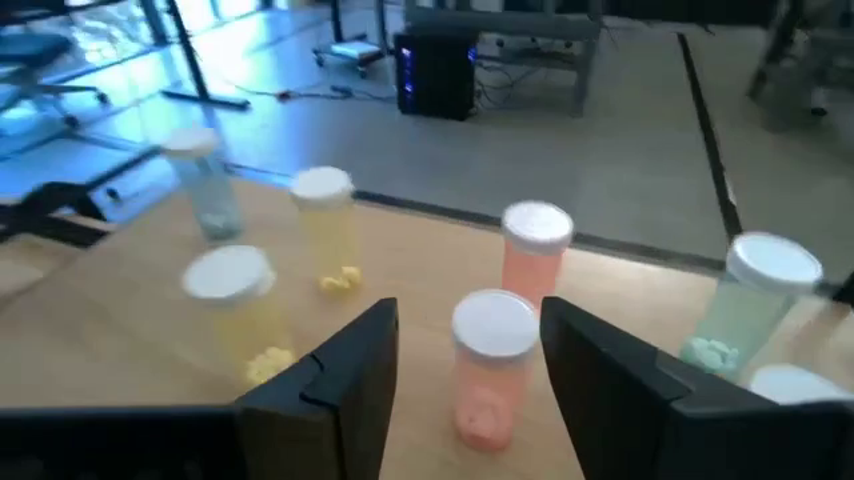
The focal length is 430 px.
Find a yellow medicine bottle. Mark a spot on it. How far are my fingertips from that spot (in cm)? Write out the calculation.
Where the fingertips would meet: at (478, 314), depth: about 10.9 cm
Yellow medicine bottle: at (230, 278), depth: about 14.4 cm
Ahead = object depth - fingertip depth = 14.4 - 10.9 = 3.5 cm
Right of the fingertips: about -7.9 cm
Down from the fingertips: about -0.6 cm
Total distance = sqrt(ahead^2 + right^2 + down^2) = sqrt(3.5^2 + (-7.9)^2 + (-0.6)^2) = 8.7 cm
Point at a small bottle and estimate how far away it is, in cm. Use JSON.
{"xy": [497, 326], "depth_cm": 12.8}
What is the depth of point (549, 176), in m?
2.157
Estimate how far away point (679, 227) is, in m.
1.818
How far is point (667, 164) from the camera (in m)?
2.228
